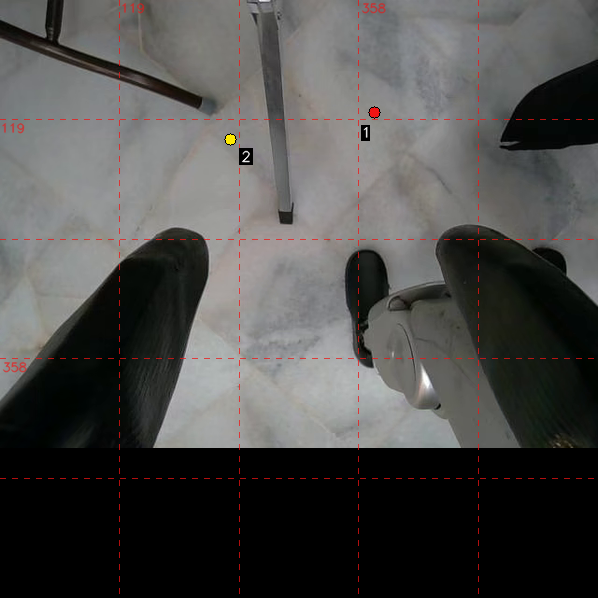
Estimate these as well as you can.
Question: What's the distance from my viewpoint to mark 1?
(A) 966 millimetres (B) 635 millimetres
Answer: (B) 635 millimetres

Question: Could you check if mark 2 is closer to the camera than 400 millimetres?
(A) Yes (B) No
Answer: (B) No

